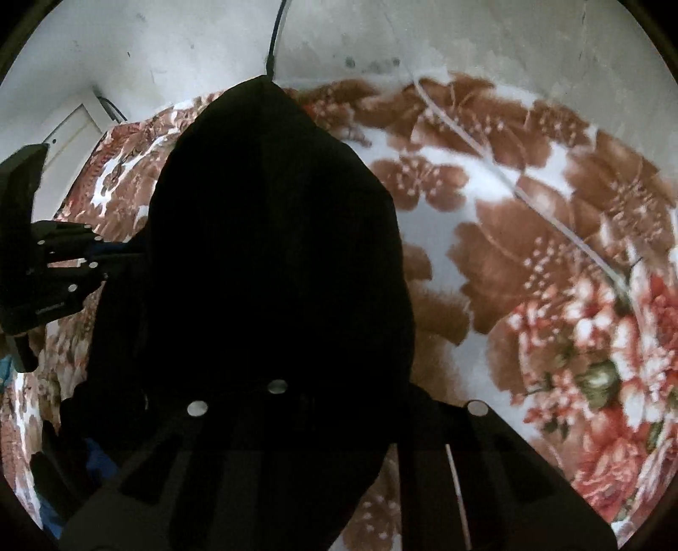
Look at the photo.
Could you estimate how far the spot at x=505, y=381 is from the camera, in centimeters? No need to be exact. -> 15
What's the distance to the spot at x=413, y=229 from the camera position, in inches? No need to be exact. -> 8
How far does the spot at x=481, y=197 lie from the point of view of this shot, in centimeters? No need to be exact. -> 20
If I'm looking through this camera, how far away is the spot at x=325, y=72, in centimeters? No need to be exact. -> 31
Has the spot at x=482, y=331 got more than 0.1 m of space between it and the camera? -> Yes
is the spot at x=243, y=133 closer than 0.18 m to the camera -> Yes
